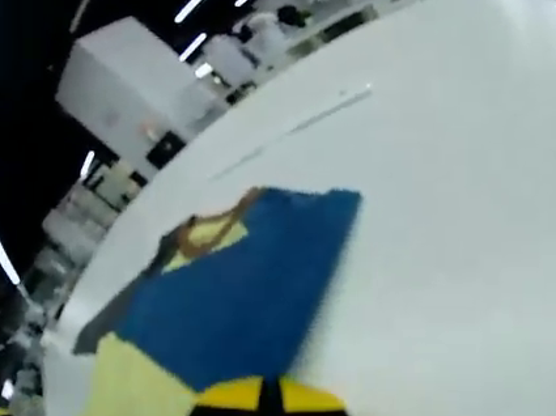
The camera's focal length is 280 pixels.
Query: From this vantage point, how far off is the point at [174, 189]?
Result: About 0.692 m.
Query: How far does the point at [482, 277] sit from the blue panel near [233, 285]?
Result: About 0.163 m.
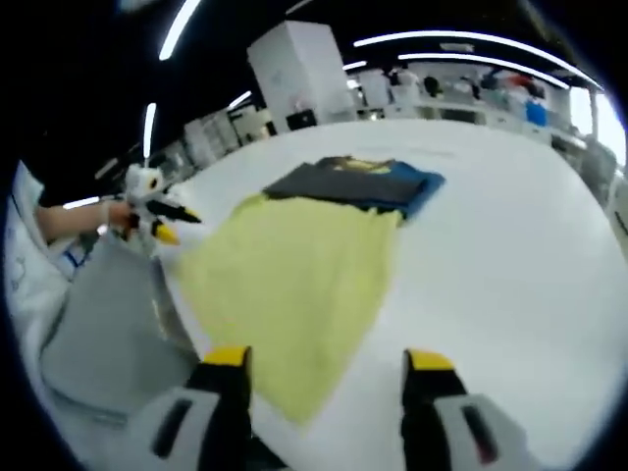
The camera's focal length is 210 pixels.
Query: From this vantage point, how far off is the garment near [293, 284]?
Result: About 0.206 m.
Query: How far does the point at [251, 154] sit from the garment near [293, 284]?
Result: About 1.127 m.
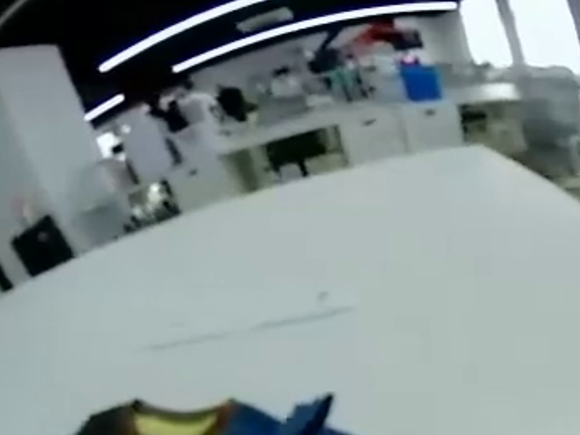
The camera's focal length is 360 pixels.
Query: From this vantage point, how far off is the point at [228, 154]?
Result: About 2.510 m.
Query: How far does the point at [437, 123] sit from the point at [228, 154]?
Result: About 1.447 m.
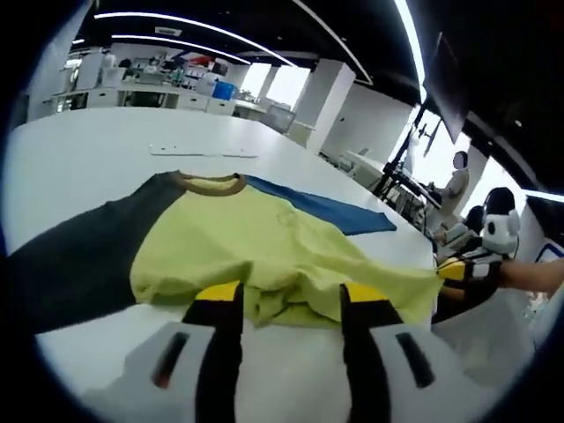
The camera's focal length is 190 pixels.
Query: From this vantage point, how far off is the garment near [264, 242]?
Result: About 0.234 m.
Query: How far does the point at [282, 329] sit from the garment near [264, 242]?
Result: About 0.115 m.
